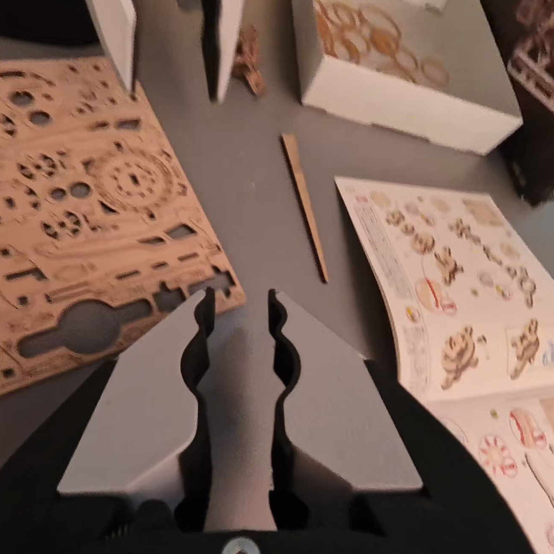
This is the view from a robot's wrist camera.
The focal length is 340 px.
Tell me the distance from the camera to the spot at <533, 542>. Reply in plain English. I'd say 175 millimetres.
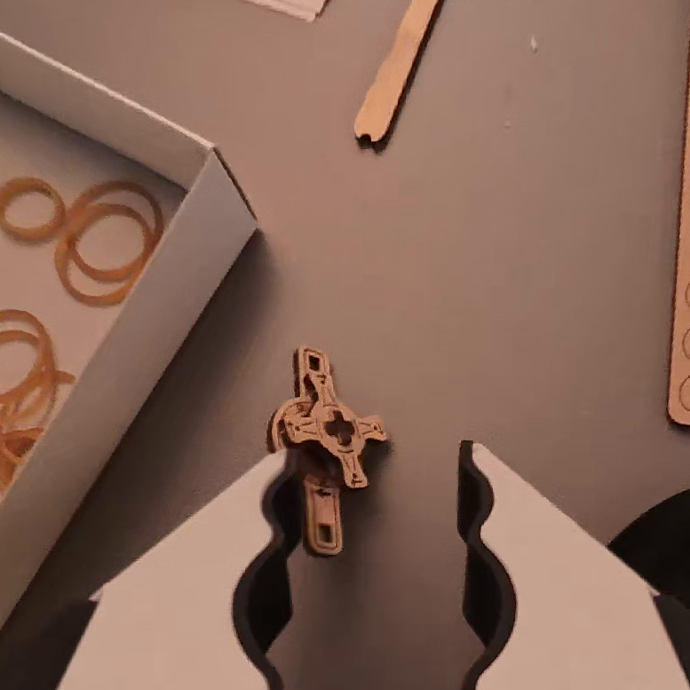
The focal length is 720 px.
Tell me the distance from the camera to the small cross-shaped wooden assembly @ <327, 449>. Reply in plain English. I'd say 159 millimetres.
